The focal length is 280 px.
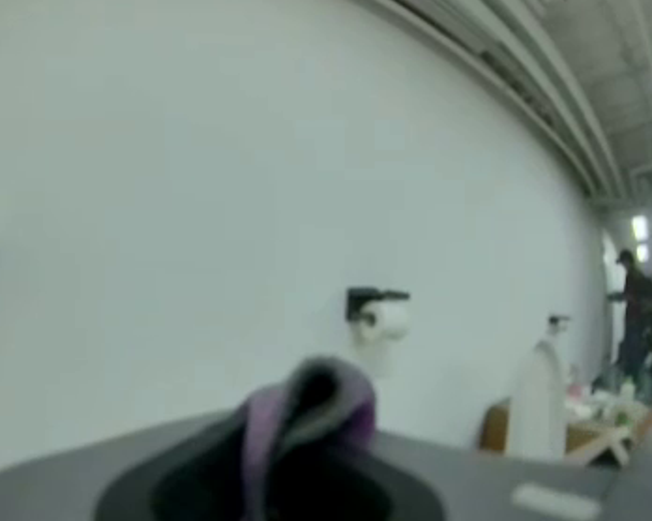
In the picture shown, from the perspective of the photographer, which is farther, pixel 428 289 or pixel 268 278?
pixel 428 289

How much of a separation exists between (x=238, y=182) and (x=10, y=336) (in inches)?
25.71

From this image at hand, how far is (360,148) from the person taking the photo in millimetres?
918

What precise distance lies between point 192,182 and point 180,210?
0.08m

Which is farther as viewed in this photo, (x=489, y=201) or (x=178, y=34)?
(x=489, y=201)

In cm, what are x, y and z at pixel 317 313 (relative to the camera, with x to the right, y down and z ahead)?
(-2.0, 14.3, 75.4)

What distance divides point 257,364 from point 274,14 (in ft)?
3.82

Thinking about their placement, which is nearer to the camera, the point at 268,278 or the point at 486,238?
the point at 268,278

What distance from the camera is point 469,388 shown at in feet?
3.63

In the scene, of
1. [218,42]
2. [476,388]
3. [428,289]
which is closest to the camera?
[218,42]

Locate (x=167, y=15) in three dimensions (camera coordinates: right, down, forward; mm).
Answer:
(-434, -767, 616)

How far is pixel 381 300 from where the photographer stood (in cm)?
75.8

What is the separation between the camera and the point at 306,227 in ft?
2.51

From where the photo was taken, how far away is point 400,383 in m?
0.89

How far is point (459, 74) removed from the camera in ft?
4.81

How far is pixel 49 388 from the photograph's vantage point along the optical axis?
380 millimetres

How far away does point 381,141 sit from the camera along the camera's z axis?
3.208 feet

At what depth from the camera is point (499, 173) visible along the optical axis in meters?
1.47

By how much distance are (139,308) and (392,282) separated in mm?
730

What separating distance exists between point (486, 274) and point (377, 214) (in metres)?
0.68

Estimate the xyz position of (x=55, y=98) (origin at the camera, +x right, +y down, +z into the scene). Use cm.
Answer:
(-63.5, -42.1, 43.7)

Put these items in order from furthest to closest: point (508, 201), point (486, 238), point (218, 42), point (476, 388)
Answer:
point (508, 201) → point (486, 238) → point (476, 388) → point (218, 42)

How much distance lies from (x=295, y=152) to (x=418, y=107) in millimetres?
702
